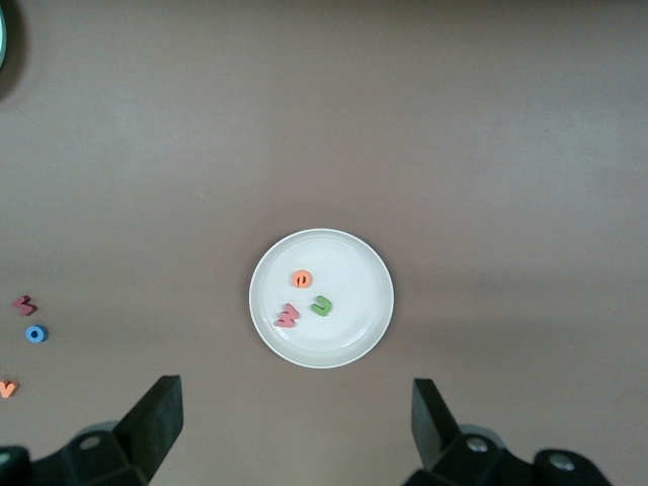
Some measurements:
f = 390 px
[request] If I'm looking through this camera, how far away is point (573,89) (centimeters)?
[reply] I'd estimate 52.0 cm.
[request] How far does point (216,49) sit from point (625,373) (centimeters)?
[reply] Close to 74.3 cm.
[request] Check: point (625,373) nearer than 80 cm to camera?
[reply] Yes.
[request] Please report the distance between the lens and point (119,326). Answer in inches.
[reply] Estimated at 22.4 in.
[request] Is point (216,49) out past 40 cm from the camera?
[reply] Yes.
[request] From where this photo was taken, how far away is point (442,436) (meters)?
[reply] Maybe 0.113 m.
